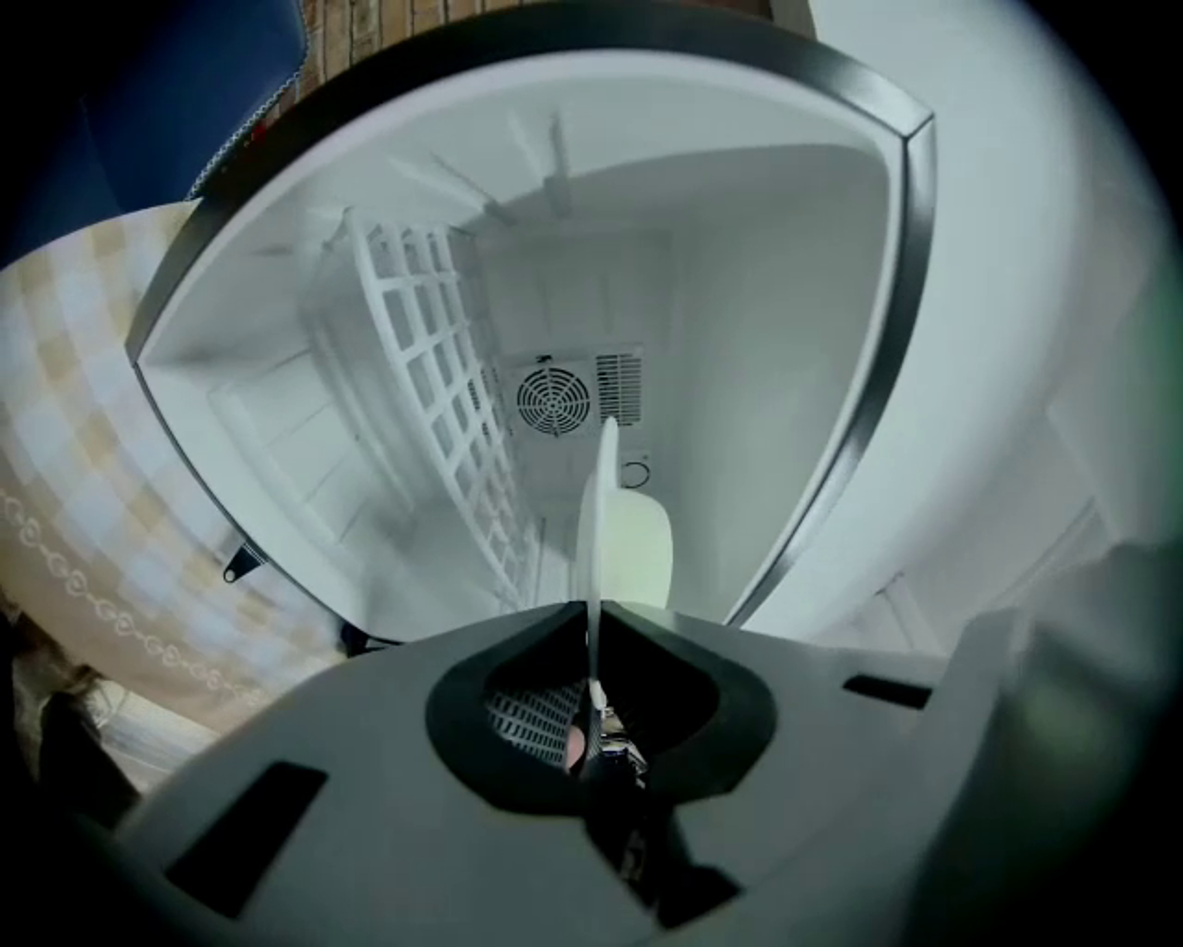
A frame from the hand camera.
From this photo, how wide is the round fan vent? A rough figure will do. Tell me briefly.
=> The real width of the round fan vent is roughly 79 mm.
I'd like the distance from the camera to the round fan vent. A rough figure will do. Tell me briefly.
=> The z-distance from the camera to the round fan vent is 290 mm.
